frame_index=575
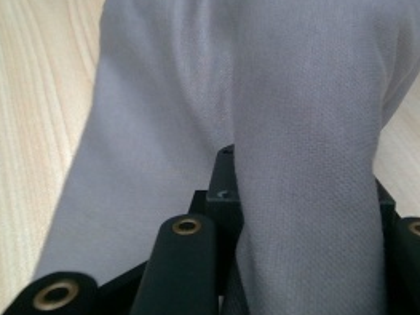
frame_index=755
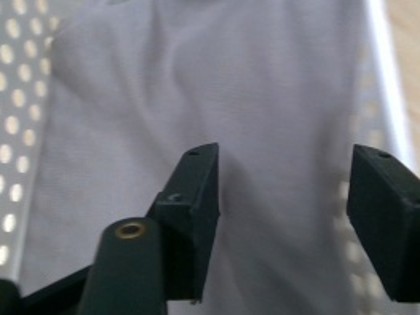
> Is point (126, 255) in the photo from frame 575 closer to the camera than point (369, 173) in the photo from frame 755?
Nope.
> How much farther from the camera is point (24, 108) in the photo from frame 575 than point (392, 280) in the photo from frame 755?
12.1 centimetres.
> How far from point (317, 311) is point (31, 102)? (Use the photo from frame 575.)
18.3 centimetres.
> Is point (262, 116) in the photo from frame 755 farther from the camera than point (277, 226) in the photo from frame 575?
Yep.
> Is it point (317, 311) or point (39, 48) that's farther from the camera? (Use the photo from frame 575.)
Point (39, 48).
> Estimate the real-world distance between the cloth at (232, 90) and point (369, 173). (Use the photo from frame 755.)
12.8 centimetres.
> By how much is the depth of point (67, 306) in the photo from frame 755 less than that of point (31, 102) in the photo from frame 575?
12.8 centimetres.
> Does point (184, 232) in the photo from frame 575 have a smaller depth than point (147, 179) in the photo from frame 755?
Yep.
